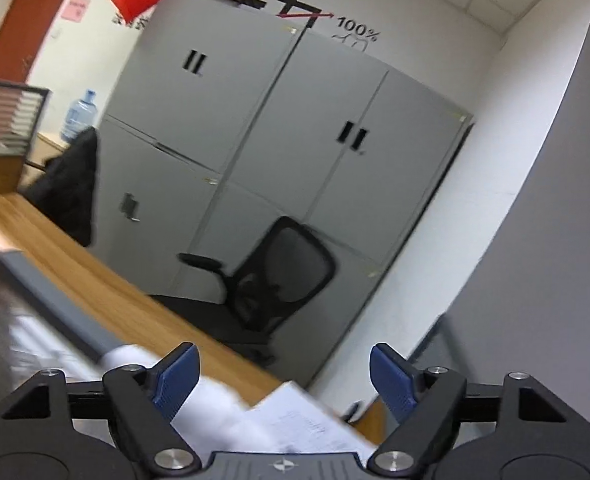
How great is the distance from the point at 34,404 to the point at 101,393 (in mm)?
18

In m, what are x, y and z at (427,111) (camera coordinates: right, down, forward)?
(0.732, -0.718, 1.953)

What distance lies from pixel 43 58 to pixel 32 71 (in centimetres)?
18.4

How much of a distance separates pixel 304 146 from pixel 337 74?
454 millimetres

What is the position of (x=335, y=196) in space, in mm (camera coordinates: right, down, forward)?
(222, -237, 2079)

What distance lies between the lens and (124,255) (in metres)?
2.274

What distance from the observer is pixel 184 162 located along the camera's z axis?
2.140 meters

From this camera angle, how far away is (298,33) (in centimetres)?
196.6

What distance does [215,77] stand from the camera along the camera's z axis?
205.0cm

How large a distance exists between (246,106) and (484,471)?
2172 millimetres

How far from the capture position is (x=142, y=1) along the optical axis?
216.0cm

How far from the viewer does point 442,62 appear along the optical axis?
2.445 m

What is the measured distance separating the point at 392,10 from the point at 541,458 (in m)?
3.057

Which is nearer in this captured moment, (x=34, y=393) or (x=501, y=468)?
(x=501, y=468)

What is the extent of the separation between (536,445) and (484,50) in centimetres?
310.0

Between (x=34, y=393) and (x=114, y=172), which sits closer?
(x=34, y=393)

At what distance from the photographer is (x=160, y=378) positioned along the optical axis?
97mm

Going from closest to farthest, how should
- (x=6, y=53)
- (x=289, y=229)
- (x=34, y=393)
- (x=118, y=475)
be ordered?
(x=118, y=475) < (x=34, y=393) < (x=289, y=229) < (x=6, y=53)

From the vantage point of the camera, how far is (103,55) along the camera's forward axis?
9.119ft

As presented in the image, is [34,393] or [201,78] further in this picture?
[201,78]

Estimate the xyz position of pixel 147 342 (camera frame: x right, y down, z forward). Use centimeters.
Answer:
(-30.7, 21.0, 73.5)

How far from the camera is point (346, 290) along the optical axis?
2147 millimetres

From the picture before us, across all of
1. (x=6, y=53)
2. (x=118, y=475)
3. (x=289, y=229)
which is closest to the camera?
(x=118, y=475)
